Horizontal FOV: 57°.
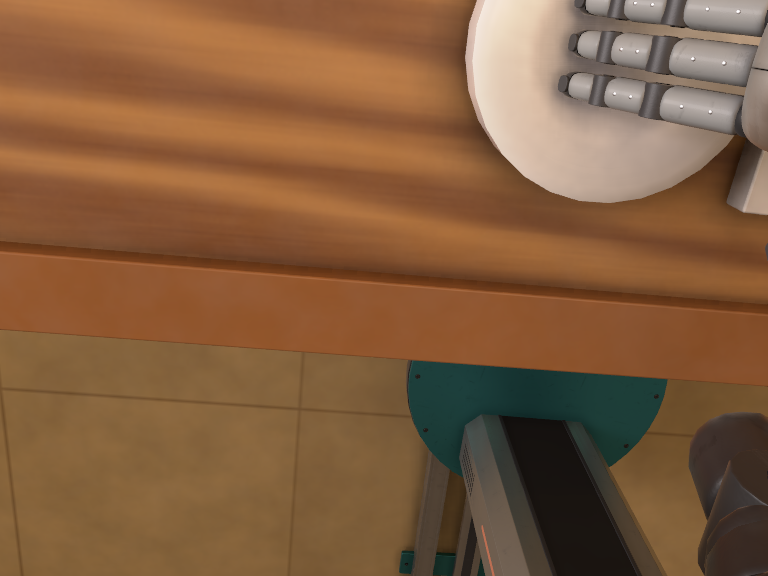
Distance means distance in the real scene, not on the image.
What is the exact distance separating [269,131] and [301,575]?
1.388m

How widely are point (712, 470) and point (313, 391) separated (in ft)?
4.404

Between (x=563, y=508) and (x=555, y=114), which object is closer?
(x=555, y=114)

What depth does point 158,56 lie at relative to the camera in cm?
45.1

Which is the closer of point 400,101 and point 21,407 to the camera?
point 400,101

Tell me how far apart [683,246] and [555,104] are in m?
0.164

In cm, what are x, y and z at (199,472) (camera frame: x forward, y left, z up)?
(150.4, 39.5, -39.5)

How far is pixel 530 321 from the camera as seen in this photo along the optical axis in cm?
50.8

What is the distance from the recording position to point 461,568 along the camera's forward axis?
159.5 cm

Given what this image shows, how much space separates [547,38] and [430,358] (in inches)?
9.16

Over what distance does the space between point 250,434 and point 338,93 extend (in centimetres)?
112.8

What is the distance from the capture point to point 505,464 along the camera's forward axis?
3.461 ft

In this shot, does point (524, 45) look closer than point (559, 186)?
Yes

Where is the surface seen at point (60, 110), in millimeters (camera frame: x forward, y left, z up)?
(461, 212, 116)

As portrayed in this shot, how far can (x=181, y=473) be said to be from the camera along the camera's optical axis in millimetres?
1504

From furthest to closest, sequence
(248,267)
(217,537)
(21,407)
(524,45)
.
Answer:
(217,537), (21,407), (248,267), (524,45)

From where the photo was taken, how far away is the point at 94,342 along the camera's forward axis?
1.381 m

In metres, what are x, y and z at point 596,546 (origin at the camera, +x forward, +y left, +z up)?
(0.909, -0.275, -0.335)

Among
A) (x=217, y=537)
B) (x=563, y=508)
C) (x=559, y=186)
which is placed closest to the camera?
(x=559, y=186)

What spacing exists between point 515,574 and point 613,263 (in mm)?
509

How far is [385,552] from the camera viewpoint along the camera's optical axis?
160.4 cm

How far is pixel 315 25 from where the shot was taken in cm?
44.7

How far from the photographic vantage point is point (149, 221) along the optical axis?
491 millimetres
